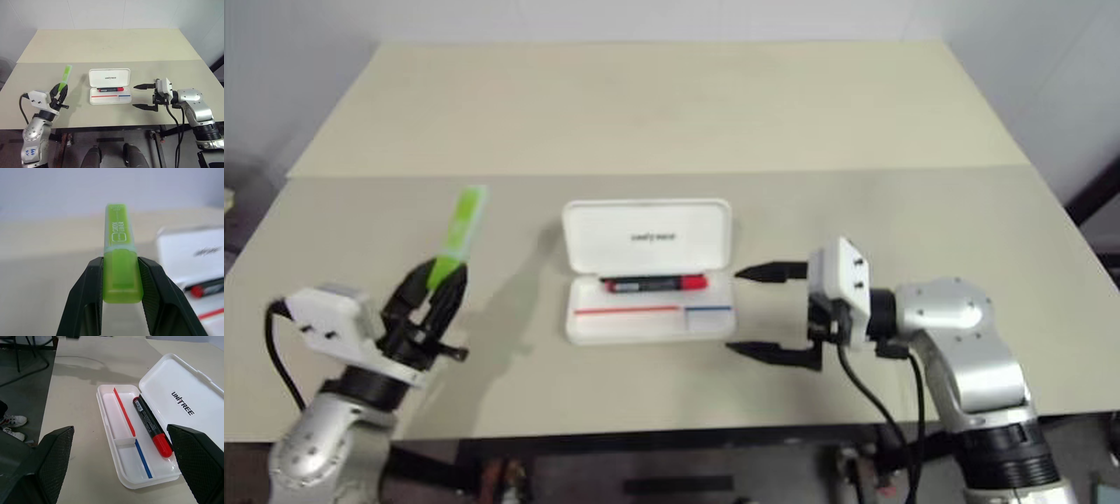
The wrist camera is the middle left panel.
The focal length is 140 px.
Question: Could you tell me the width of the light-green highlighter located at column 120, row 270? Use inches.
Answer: 1.0 in

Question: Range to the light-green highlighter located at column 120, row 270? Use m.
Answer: 0.089 m

